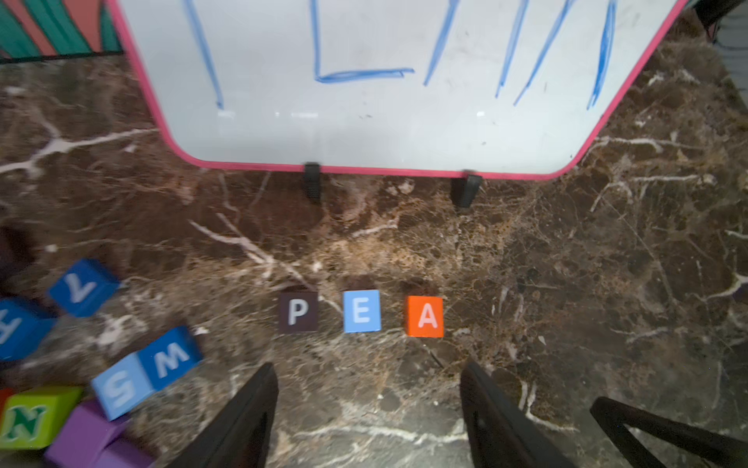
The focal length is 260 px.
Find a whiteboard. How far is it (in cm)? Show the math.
Position in the image: (349, 85)
Edge pixels: (143, 89), (625, 89)
Size in the image = 625 - 143 = 482 px
Actual size ≈ 35.1 cm
Distance from the camera = focal length * actual size / size in the image = 260 * 35.1 / 482 = 18.9 cm
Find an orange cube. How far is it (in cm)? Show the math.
Position in the image: (424, 325)
Edge pixels: (407, 316), (443, 317)
Size in the image = sqrt((443 - 407)^2 + (317 - 316)^2) = 36 px
Actual size ≈ 3.0 cm
Distance from the camera = focal length * actual size / size in the image = 260 * 3.0 / 36 = 21.7 cm
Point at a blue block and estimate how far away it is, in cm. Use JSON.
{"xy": [82, 291], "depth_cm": 19.3}
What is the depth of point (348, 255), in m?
0.235
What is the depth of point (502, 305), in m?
0.239
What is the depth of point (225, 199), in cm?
23.5
